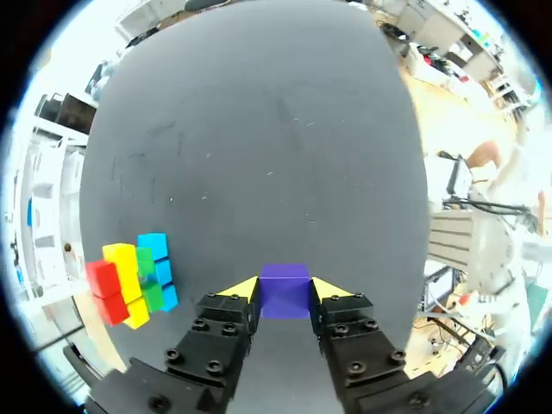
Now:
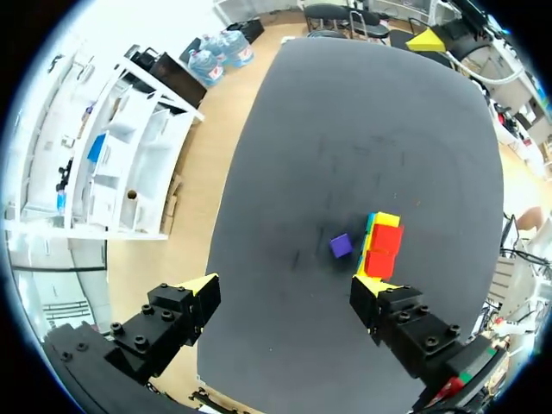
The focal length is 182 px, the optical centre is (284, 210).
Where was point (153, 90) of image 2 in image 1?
[61, 137]
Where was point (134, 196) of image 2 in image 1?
[69, 248]
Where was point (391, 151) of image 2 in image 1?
[167, 139]
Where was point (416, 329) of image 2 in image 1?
on the gripper
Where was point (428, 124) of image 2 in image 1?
[231, 73]
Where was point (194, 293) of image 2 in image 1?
on the gripper
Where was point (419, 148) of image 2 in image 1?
[207, 114]
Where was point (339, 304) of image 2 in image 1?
[170, 332]
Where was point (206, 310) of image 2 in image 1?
on the gripper
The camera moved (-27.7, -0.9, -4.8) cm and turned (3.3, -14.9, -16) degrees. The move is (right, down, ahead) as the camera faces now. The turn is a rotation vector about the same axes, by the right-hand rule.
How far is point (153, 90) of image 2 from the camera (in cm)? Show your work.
Match in image 1: (61, 137)
Lens distortion: too large to triangulate
Estimated depth ≈ 85.0 cm
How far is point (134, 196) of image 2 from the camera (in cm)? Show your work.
Match in image 1: (69, 248)
Lens distortion: too large to triangulate
Estimated depth ≈ 91.9 cm
